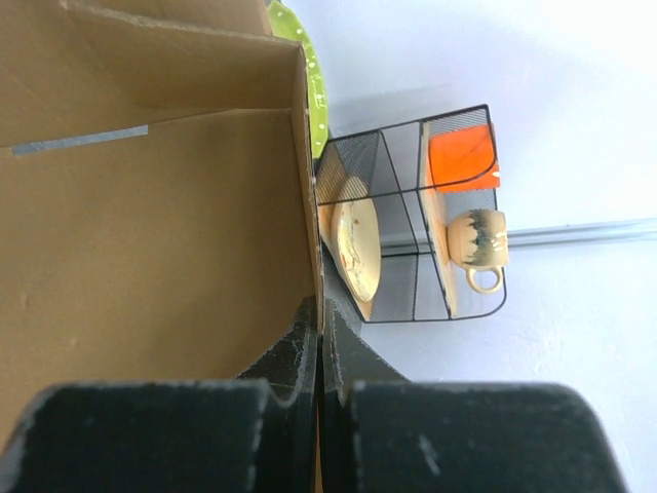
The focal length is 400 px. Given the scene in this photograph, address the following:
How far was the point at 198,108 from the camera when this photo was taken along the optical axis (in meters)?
0.175

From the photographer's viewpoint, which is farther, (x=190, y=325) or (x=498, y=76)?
(x=498, y=76)

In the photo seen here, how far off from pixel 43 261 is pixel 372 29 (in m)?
0.550

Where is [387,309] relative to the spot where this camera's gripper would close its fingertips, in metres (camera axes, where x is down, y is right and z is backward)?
(0.094, 0.115, -0.594)

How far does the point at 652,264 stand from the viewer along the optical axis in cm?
65.6

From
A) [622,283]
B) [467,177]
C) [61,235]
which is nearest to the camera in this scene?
[61,235]

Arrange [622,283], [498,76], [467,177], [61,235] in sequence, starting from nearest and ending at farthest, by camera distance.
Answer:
1. [61,235]
2. [467,177]
3. [498,76]
4. [622,283]

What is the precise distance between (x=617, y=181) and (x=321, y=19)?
0.543 metres

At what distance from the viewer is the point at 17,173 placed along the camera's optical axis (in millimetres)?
163

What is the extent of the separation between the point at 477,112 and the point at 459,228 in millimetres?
177

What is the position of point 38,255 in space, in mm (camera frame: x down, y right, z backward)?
(3, -119, -164)

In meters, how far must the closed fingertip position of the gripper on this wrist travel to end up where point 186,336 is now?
0.064

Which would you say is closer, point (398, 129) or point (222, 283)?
point (222, 283)

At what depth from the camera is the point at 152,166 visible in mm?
178

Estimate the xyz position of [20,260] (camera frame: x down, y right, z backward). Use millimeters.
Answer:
(5, -125, -162)

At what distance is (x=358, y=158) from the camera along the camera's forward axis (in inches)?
24.79

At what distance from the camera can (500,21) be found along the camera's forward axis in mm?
530

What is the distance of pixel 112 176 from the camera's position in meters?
0.174

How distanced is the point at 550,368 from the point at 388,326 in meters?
0.268

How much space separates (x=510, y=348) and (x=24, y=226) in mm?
659

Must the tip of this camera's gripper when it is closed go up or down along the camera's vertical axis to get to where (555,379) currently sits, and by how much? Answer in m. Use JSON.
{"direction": "down", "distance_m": 0.174}

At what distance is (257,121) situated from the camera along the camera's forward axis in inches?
6.95

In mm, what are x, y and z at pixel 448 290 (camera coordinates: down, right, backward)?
(68, 193, -638)

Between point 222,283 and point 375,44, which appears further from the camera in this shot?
point 375,44

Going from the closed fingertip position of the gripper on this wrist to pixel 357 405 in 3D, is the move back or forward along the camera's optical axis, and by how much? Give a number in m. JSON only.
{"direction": "back", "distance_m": 0.116}

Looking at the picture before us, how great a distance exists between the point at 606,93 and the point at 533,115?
0.310ft

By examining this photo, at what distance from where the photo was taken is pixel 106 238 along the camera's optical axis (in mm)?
171
